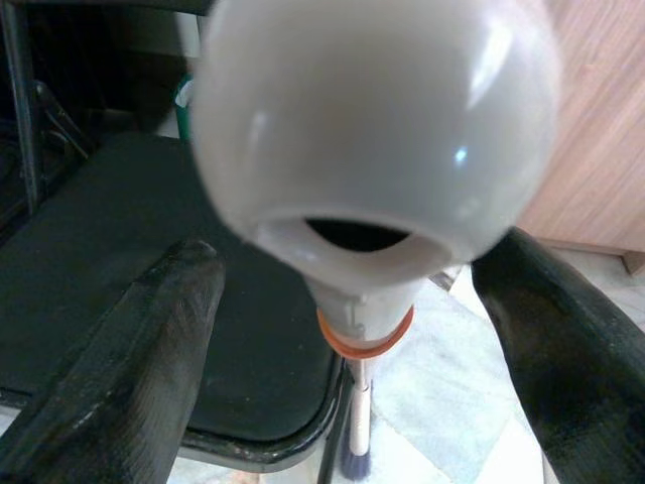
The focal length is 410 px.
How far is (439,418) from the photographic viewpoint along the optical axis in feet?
2.451

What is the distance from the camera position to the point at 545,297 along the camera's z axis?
71mm

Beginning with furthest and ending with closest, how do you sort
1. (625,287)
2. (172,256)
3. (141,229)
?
(625,287), (141,229), (172,256)

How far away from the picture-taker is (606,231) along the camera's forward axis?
0.885m

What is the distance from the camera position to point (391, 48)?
0.225 ft

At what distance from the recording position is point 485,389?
0.788 metres

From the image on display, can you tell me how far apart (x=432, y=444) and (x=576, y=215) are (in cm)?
54.9

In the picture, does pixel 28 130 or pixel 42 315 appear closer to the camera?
pixel 42 315

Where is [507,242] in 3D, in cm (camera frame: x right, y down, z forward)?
(3.7, 0.0, 8.4)

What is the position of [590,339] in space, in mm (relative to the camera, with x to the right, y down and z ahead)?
(40, 15, 62)

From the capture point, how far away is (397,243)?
0.074 m

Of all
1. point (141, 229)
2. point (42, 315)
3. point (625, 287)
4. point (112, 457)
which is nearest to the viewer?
point (112, 457)

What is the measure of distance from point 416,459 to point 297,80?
30.20 inches

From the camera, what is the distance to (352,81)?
6.5 cm

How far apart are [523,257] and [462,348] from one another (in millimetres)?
826

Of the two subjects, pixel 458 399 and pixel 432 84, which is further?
pixel 458 399

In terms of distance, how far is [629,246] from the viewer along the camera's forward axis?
913mm

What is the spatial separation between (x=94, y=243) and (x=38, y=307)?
83 mm

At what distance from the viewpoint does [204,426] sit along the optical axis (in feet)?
1.090

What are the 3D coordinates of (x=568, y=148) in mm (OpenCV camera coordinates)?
(437, -168, 736)

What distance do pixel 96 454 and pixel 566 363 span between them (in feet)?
0.233

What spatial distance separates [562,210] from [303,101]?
931 millimetres
